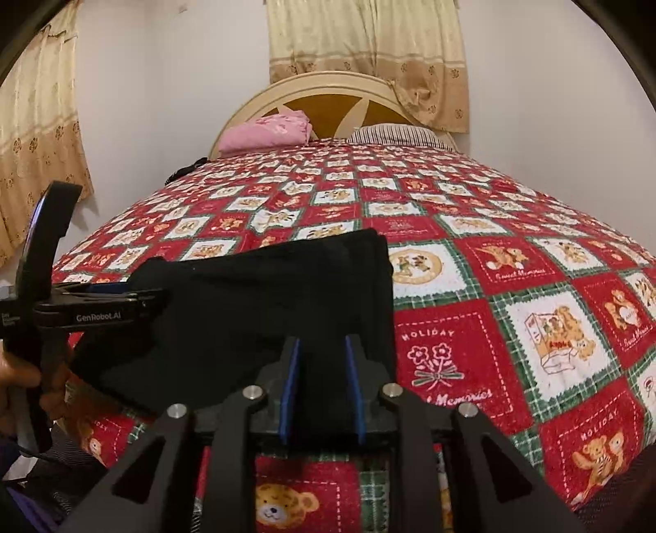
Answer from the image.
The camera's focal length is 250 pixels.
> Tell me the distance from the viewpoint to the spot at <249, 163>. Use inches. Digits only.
41.1
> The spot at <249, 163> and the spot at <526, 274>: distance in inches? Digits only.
45.3
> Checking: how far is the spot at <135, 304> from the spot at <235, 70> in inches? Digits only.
83.4
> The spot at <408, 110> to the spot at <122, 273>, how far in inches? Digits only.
72.2
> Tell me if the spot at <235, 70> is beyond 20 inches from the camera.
Yep.
